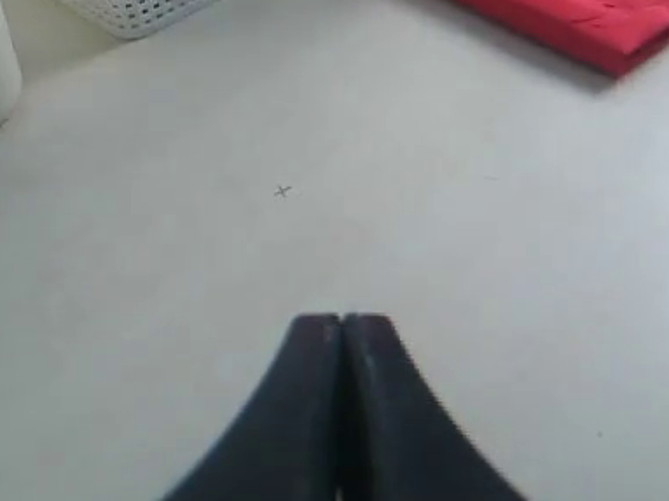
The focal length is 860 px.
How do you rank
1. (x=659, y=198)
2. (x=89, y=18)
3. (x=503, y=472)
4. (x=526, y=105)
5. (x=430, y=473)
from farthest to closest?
(x=89, y=18) → (x=526, y=105) → (x=659, y=198) → (x=503, y=472) → (x=430, y=473)

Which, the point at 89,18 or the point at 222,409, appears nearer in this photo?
the point at 222,409

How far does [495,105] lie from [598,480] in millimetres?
211

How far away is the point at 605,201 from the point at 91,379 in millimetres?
243

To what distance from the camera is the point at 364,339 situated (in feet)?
0.355

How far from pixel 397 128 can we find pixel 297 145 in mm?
54

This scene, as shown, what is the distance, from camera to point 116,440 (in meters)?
0.344

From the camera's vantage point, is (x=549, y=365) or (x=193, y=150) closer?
(x=549, y=365)

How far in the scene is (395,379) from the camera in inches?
3.86

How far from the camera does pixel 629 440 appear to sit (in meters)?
0.327

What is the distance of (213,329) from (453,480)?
0.990ft

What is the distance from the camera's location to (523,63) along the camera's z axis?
1.576 ft

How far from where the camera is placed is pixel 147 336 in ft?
1.230

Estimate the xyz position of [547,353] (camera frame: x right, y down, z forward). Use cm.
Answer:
(8.6, 4.1, 35.3)

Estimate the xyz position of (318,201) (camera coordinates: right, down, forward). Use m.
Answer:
(-0.008, -0.024, 0.419)

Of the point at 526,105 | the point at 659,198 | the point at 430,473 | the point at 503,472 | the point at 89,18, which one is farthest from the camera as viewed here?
the point at 89,18

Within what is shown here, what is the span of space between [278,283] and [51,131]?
176 mm

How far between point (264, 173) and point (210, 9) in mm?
165

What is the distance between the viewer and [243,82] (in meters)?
0.488

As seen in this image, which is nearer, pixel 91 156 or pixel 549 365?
pixel 549 365

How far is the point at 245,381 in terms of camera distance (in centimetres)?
35.6

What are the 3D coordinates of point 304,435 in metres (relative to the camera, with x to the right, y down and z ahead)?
(-0.003, 0.018, 0.087)

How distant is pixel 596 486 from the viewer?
31.7cm
